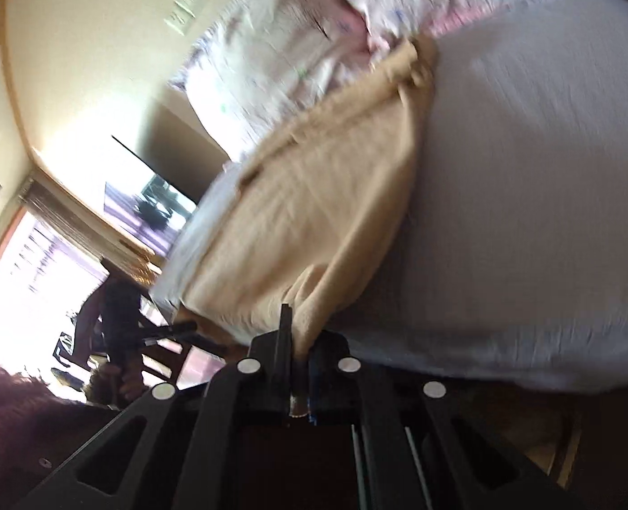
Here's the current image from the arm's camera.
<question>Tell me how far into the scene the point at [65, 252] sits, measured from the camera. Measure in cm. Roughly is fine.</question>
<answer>279</answer>
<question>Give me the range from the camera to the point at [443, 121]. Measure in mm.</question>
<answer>188</answer>
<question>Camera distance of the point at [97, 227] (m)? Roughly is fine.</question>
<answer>2.78</answer>
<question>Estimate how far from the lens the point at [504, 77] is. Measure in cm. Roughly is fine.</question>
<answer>16</answer>
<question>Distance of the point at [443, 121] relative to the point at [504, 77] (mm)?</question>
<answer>78</answer>
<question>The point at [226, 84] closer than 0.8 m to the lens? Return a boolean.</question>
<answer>True</answer>
